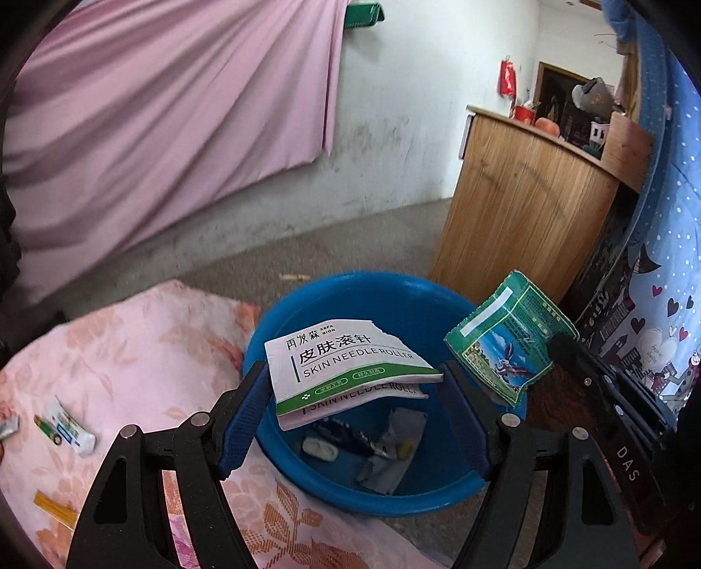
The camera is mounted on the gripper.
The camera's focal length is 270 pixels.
Of the spot at (307, 194) and the spot at (258, 316), the camera is farther from the spot at (307, 194).
From the viewpoint of this photo, the spot at (536, 348) is 13.5 cm away.
The spot at (253, 376) sits 10.0 cm from the camera.
The distance from the camera to the spot at (374, 313) is 33.8 cm.
Of the spot at (281, 198) and the spot at (524, 380), the one sitting further away is the spot at (281, 198).
A string stretched from the spot at (281, 198) to the spot at (524, 380) would measure 114.8 cm.
